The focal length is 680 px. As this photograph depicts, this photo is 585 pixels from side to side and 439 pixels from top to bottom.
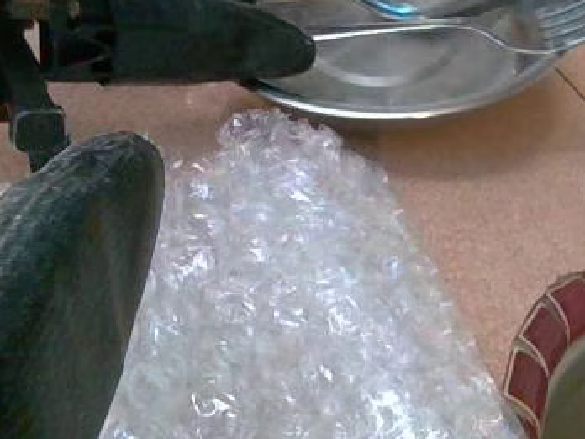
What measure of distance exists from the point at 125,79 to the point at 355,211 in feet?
0.28

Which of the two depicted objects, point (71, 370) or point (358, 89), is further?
point (358, 89)

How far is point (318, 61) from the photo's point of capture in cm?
26.6

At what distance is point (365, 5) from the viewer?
0.28 meters

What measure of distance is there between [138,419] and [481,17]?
0.21 meters

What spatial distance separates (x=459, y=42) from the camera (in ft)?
0.86

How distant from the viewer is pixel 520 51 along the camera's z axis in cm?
24.6

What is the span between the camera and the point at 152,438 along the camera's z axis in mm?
129

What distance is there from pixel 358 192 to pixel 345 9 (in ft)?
0.46

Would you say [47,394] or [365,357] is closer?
[47,394]

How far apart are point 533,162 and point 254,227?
0.489ft

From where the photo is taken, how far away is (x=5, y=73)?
172 millimetres

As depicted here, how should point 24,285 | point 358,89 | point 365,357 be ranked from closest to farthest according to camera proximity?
point 24,285
point 365,357
point 358,89

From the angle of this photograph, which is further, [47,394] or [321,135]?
[321,135]

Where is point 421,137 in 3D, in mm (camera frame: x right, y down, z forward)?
(51, -33, 263)

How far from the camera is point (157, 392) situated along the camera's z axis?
0.443ft

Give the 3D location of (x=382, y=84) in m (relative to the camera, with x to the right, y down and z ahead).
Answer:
(0.035, -0.052, 0.257)

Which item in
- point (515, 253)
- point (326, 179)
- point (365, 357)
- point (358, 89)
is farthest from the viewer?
point (358, 89)

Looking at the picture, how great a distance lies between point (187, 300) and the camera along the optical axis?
0.490 feet

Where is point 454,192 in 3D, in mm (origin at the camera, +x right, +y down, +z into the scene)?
(59, -10, 244)

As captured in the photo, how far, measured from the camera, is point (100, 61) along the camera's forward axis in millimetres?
194

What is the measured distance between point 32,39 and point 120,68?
0.089 feet

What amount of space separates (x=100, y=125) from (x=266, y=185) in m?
0.09
